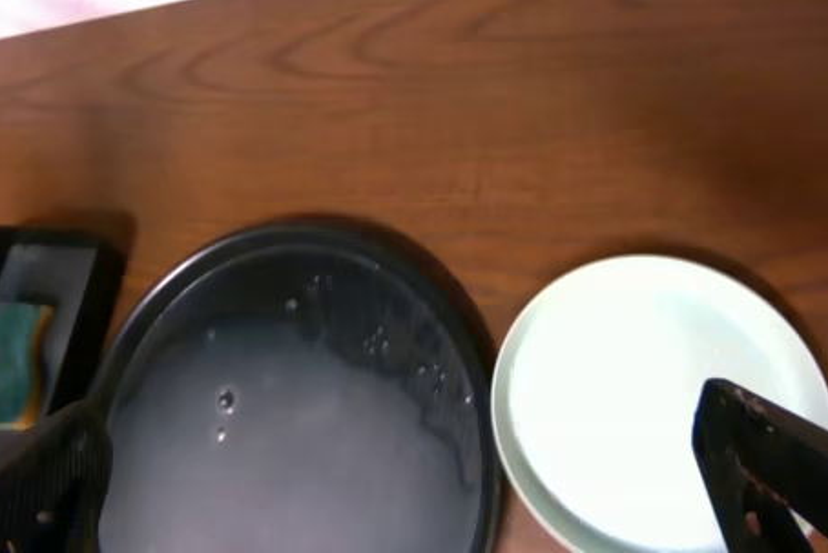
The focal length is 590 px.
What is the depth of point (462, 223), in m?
0.461
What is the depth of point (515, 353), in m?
0.393
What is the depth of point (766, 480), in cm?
7.8
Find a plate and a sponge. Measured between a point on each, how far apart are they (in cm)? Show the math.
Plate: at (642, 325), depth ≈ 38.0 cm
Sponge: at (8, 400), depth ≈ 53.1 cm
Offset across the image ≈ 51.6 cm
Depth offset = 53.1 − 38.0 = 15.1 cm
Total distance = √(offset across the image² + depth offset²) = √(51.6² + 15.1²) = 53.8 cm
